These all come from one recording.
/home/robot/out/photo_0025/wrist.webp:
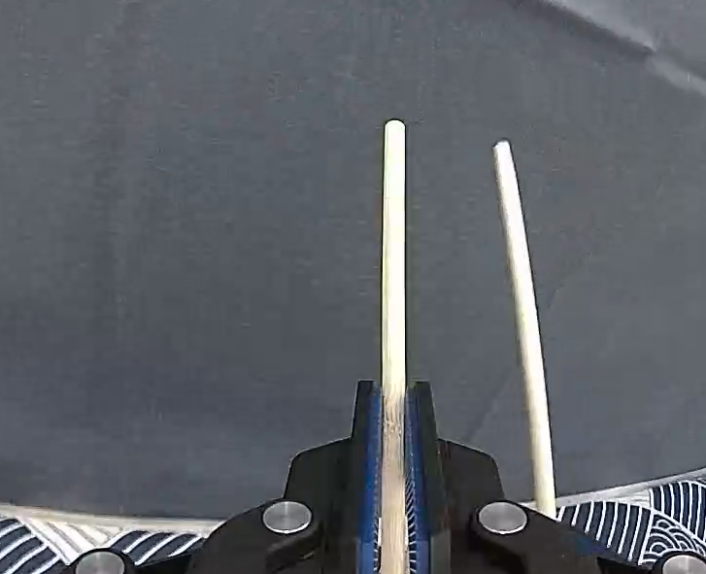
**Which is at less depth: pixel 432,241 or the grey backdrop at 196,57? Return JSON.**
{"value": "grey backdrop at 196,57"}

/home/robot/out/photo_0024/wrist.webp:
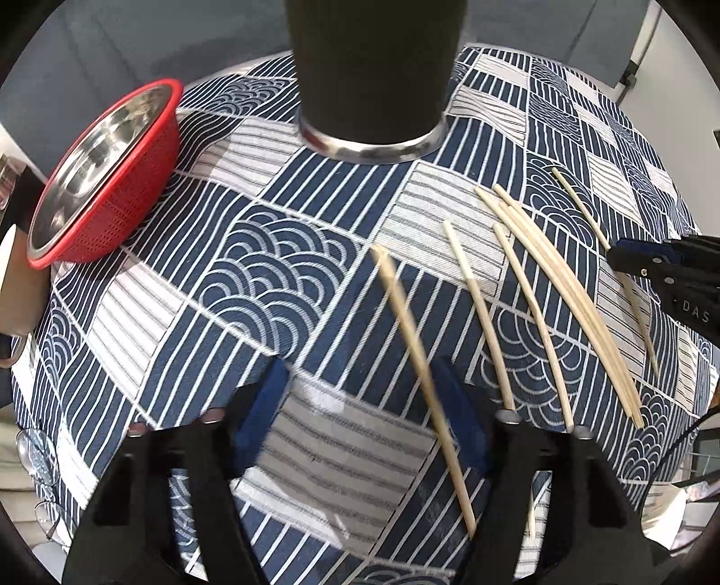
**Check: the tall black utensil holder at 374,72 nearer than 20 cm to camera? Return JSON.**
{"value": true}

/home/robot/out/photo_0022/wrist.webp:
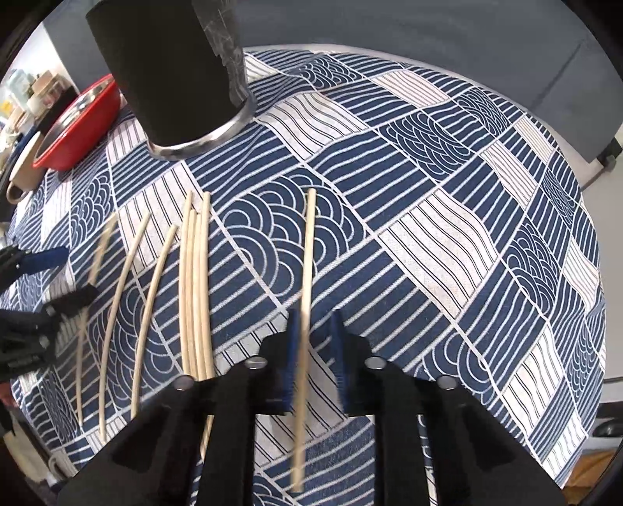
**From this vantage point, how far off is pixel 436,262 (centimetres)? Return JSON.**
{"value_cm": 14.0}

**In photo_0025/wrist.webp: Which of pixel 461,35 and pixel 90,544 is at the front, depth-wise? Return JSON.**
{"value": "pixel 461,35"}

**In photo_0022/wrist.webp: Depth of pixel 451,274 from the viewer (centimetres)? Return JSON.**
{"value_cm": 13.8}

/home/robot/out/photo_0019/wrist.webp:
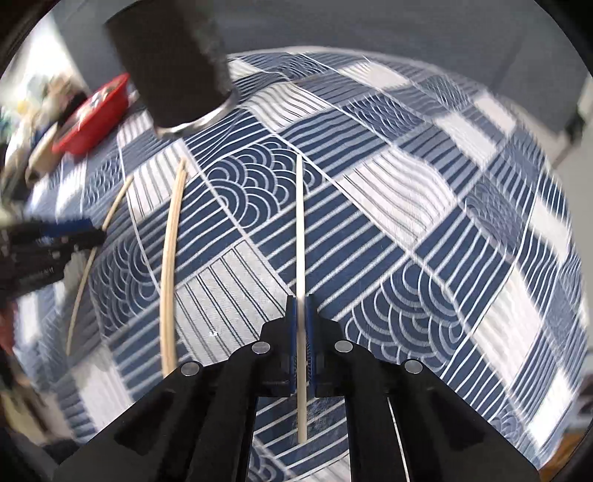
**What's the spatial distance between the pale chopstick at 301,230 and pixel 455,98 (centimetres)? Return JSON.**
{"value_cm": 30.6}

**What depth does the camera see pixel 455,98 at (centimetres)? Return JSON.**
{"value_cm": 21.1}

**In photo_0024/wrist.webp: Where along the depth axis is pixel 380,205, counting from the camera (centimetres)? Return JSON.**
{"value_cm": 15.4}

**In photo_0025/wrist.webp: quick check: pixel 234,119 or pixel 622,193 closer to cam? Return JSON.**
{"value": "pixel 234,119"}

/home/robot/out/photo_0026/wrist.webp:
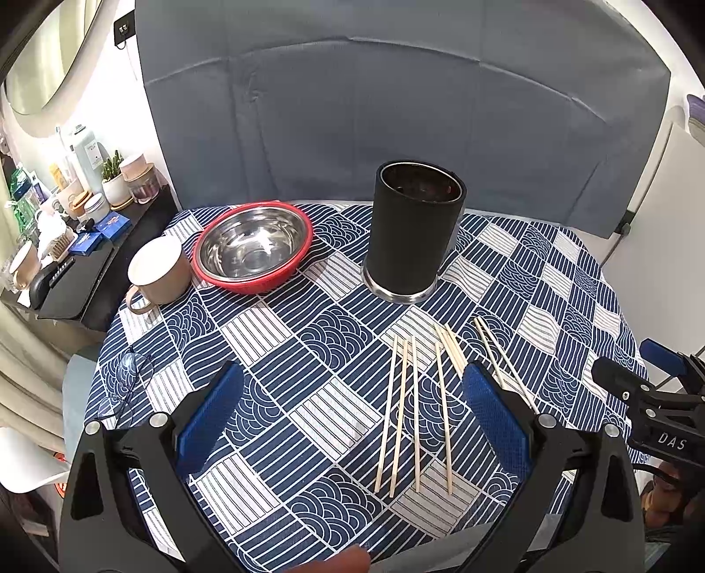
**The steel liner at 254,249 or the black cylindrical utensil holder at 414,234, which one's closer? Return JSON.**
{"value": "black cylindrical utensil holder"}

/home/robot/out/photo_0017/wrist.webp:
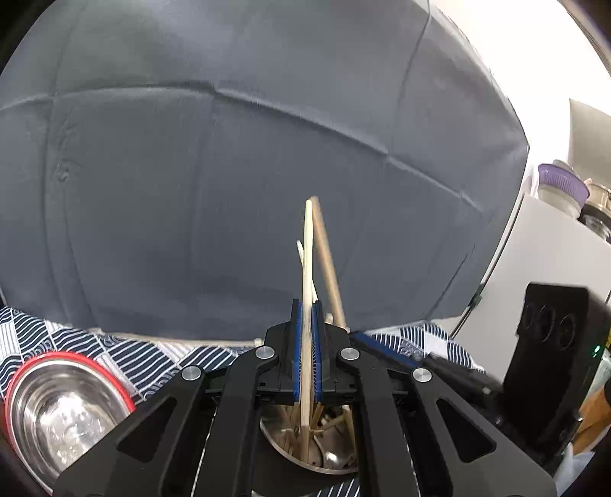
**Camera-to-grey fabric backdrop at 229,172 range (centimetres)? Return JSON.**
{"value_cm": 21.0}

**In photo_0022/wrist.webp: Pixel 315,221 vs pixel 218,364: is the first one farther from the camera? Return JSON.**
{"value": true}

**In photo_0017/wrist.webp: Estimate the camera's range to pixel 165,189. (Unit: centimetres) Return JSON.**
{"value_cm": 19.2}

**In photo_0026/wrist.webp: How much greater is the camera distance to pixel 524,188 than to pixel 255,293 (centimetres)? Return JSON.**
{"value_cm": 10.4}

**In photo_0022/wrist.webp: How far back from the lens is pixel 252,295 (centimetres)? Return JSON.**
{"value_cm": 13.4}

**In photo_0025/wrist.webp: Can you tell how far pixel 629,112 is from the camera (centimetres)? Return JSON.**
{"value_cm": 24.1}

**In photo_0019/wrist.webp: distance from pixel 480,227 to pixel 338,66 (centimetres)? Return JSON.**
{"value_cm": 27.3}

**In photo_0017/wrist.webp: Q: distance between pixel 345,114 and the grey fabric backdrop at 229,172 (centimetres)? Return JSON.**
{"value_cm": 13.6}

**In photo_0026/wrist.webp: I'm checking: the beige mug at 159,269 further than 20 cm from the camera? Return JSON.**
{"value": true}

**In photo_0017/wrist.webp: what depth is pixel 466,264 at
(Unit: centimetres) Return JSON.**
{"value_cm": 48.8}

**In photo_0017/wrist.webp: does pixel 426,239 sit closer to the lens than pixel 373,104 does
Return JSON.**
{"value": false}

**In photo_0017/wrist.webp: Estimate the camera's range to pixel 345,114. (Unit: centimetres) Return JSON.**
{"value_cm": 22.0}

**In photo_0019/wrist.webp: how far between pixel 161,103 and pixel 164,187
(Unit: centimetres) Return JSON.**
{"value_cm": 9.1}

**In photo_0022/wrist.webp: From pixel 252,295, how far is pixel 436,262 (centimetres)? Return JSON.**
{"value_cm": 11.6}

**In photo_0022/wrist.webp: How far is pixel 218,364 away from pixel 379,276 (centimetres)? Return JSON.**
{"value_cm": 10.8}

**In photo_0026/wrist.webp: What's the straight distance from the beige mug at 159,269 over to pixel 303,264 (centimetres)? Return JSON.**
{"value_cm": 22.3}

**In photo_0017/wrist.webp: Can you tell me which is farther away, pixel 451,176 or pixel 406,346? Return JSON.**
{"value": "pixel 406,346"}

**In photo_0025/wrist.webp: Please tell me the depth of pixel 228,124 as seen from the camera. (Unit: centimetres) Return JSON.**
{"value_cm": 20.2}

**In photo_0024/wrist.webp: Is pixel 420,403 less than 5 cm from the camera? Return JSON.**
{"value": false}

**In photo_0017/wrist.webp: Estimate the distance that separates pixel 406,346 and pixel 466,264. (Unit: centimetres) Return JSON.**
{"value_cm": 26.1}

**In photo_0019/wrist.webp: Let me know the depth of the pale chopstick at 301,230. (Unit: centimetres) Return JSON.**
{"value_cm": 14.7}

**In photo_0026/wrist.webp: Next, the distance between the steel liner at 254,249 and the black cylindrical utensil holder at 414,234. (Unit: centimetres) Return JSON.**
{"value_cm": 25.4}

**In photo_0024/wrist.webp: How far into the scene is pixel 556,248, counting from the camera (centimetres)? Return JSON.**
{"value_cm": 14.6}

